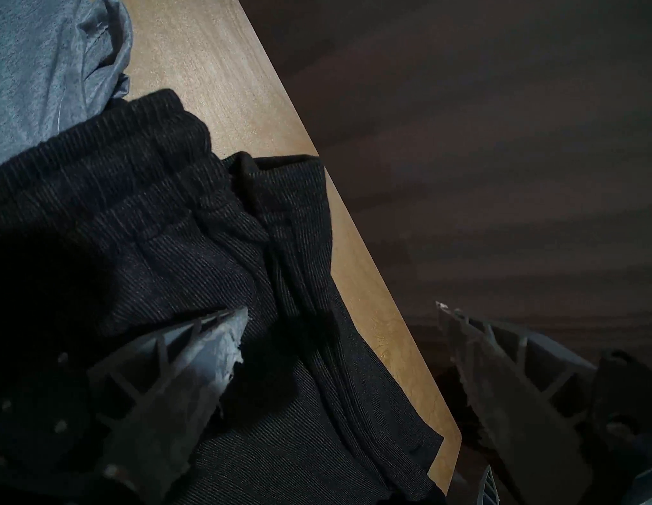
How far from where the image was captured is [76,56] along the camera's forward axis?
0.333 feet

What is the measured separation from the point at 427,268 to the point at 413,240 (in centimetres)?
12.0

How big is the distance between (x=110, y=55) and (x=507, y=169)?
2.511 feet

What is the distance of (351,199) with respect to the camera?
961mm

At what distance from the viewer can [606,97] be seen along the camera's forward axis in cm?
46.9

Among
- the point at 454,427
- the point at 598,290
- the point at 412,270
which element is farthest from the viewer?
the point at 412,270

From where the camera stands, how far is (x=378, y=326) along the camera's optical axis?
33.2cm

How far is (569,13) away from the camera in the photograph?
16.39 inches

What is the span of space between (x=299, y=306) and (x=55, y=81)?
17.1 cm

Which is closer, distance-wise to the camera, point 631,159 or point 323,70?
point 631,159

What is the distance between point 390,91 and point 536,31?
332mm

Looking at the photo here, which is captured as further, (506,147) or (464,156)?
(464,156)

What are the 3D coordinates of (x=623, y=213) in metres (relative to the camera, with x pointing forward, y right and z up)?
(0.586, 0.681, 0.080)

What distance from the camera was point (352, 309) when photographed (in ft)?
0.976

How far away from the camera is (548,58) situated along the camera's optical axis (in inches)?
19.16

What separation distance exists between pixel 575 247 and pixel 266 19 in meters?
0.980

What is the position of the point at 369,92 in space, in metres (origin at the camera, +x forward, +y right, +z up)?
(0.714, 0.103, 0.387)

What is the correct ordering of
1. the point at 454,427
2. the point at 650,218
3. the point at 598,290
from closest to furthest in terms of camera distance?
the point at 454,427, the point at 650,218, the point at 598,290

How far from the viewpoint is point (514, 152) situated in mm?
635

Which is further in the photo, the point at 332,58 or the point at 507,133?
the point at 332,58

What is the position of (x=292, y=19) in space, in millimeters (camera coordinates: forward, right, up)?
(676, -88, 560)

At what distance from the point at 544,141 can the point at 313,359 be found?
678 millimetres

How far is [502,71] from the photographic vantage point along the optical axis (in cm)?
54.5
